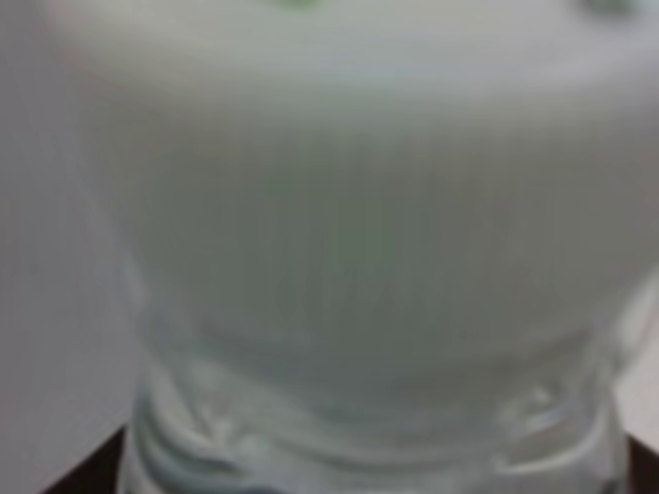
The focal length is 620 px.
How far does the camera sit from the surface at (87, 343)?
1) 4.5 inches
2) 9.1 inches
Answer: 2
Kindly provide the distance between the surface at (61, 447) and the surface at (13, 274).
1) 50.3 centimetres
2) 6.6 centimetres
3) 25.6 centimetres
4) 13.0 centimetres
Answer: 2
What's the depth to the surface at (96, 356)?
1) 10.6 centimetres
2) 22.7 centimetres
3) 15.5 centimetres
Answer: 2
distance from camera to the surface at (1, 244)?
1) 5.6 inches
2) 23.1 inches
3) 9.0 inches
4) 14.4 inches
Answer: 3
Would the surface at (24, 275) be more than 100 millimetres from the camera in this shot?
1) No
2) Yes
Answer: 2
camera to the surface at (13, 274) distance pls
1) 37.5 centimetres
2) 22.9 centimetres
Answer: 2
